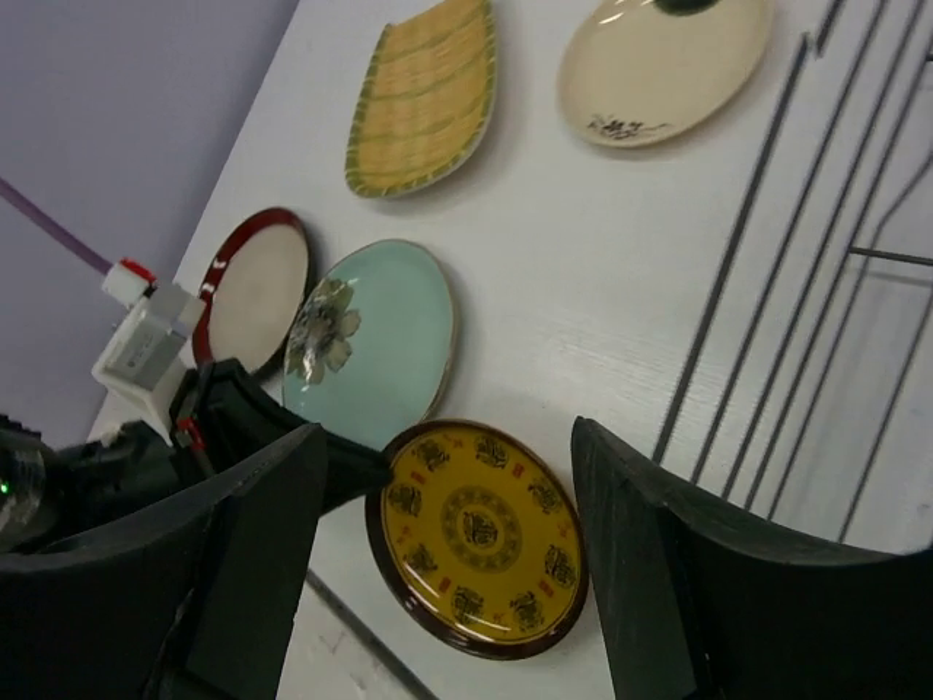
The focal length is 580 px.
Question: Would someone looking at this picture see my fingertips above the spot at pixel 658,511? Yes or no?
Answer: Yes.

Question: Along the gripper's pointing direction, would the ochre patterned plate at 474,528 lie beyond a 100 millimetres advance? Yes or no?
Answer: no

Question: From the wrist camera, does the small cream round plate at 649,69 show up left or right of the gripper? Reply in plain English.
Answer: Right.

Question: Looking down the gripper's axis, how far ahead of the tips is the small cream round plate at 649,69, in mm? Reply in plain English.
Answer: Roughly 342 millimetres.

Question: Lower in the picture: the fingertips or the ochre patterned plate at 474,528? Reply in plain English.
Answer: In the picture, the ochre patterned plate at 474,528 appears lower than the fingertips.

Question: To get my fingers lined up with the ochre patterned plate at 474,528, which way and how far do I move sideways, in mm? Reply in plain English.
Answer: Approximately 9 millimetres right.

